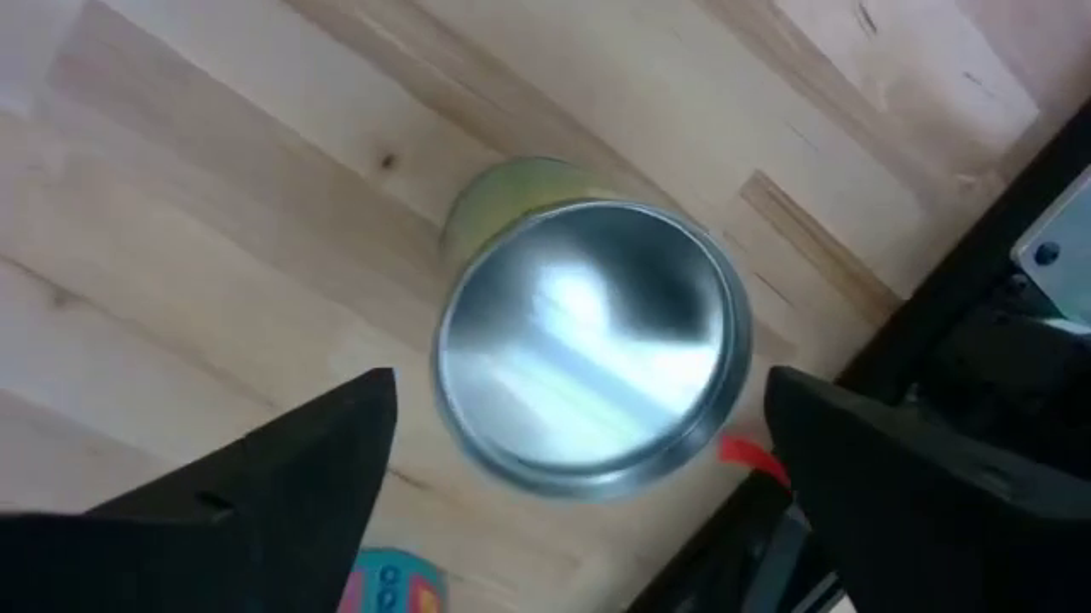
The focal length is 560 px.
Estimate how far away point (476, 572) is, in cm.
26.4
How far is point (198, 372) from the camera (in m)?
0.22
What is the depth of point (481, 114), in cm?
19.3
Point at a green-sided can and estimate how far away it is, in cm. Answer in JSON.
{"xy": [588, 349], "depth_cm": 12.2}
